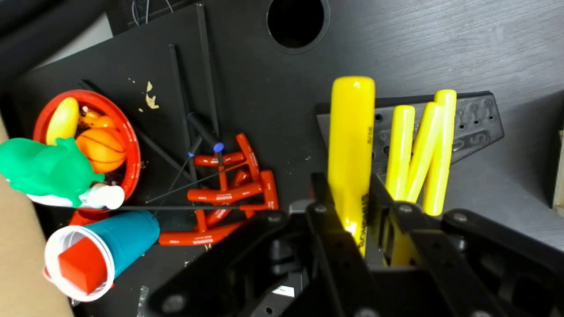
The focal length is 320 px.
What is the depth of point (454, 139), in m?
0.36
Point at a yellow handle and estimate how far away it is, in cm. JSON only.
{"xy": [353, 95], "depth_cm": 14.2}
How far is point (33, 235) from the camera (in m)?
0.51
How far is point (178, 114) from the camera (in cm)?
46.4
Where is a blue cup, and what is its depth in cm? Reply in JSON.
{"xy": [128, 231], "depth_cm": 44.3}
